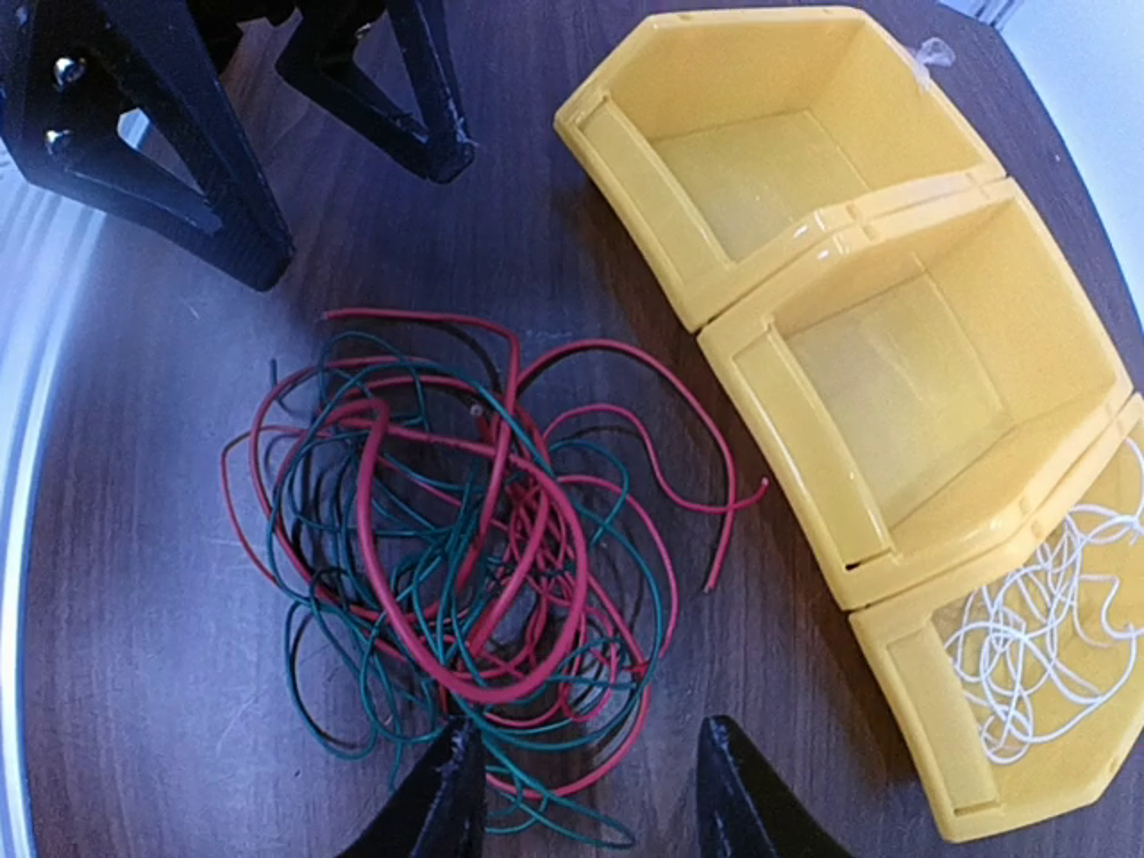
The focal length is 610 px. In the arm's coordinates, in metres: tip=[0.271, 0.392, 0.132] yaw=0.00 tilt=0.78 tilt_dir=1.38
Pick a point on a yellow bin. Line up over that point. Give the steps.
Yellow bin: at (740, 134)
Going straight down, the gripper lands at: (531, 692)
Error right in the image ≈ 0.109 m
Error up in the image ≈ 0.268 m
Image right, in the arm's axes = (cos(yaw), sin(yaw)) = (cos(0.00), sin(0.00)) = (1.000, 0.000)
Image up, in the arm's axes = (-sin(yaw), cos(yaw)) = (0.000, 1.000)
Move = error right × image right + error up × image up = 0.109 × (1.000, 0.000) + 0.268 × (0.000, 1.000) = (0.109, 0.268) m
Goal = tip + move = (0.271, 0.392) + (0.109, 0.268) = (0.380, 0.660) m
Length of the move = √(0.109² + 0.268²) = 0.289 m
Lined up to begin with (within 0.02 m)? 0.289 ≥ 0.02, so no
